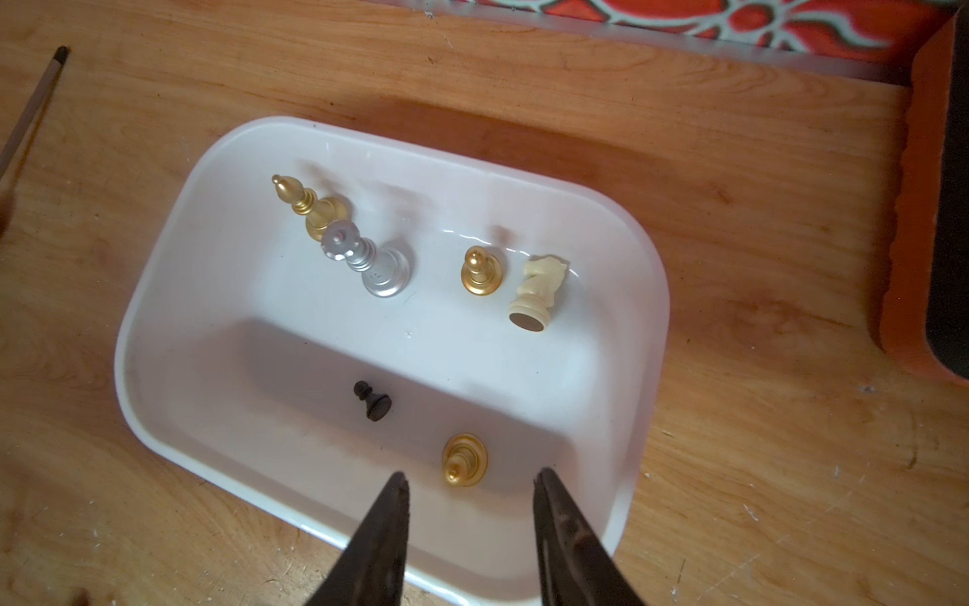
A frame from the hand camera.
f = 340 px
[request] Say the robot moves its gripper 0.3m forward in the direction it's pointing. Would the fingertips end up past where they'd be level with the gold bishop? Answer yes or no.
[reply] yes
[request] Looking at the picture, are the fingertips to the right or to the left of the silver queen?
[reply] right
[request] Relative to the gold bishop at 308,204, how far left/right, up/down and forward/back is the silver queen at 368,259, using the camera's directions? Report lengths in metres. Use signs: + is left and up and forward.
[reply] [-0.044, -0.034, -0.026]
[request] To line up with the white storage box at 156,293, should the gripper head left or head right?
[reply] left
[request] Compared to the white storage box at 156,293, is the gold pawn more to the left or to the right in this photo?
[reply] right
